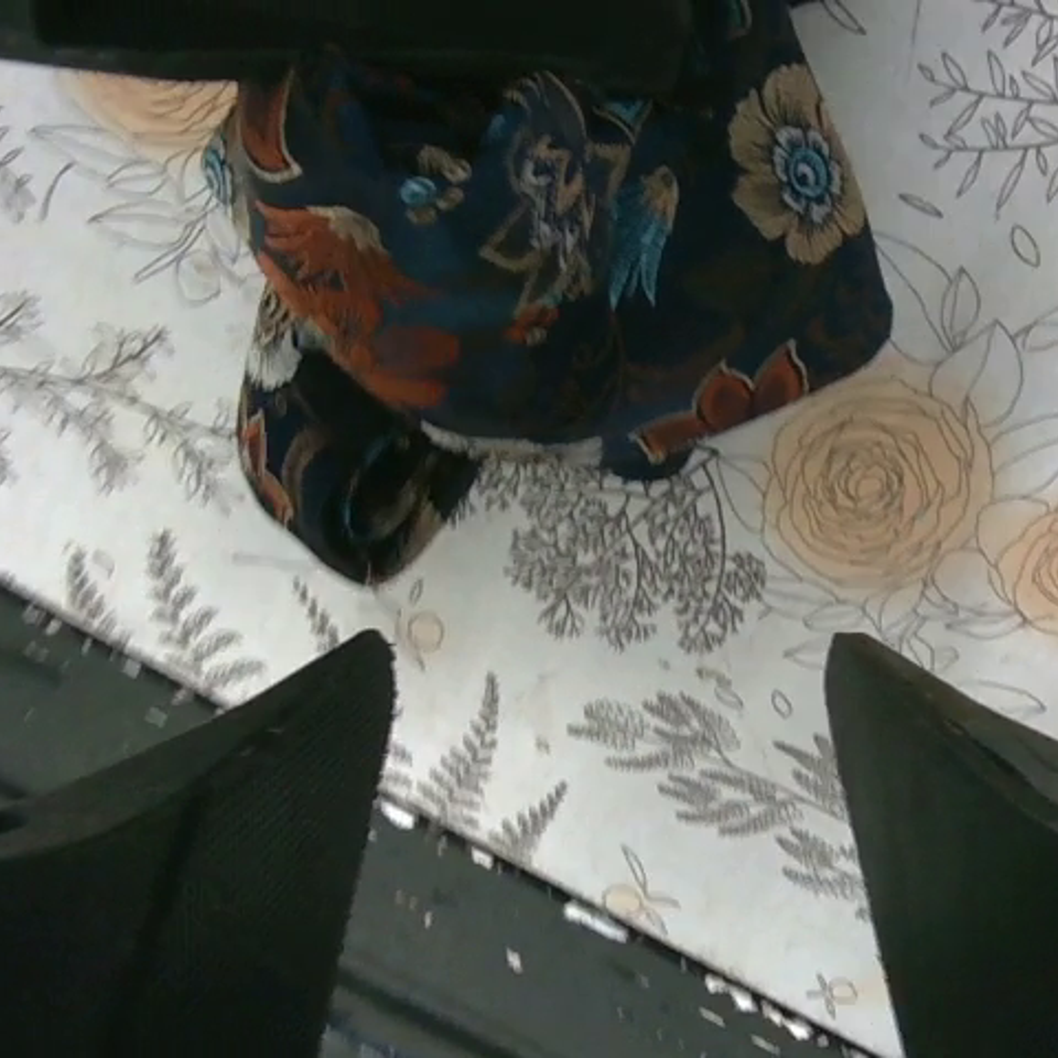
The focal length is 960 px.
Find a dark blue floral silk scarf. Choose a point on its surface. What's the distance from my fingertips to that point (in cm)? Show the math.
Where the fingertips would meet: pixel (612, 657), depth ≈ 14.9 cm
Dark blue floral silk scarf: pixel (571, 274), depth ≈ 12.1 cm
Ahead = object depth − fingertip depth = 12.1 − 14.9 = -2.8 cm
Right of the fingertips ≈ -0.5 cm
Down from the fingertips ≈ -5.2 cm
Distance = √(ahead² + right² + down²) = √((-2.8)² + (-0.5)² + (-5.2)²) = 5.9 cm
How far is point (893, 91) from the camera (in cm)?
15.4
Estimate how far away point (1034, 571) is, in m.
0.175
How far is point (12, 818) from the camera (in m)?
0.078
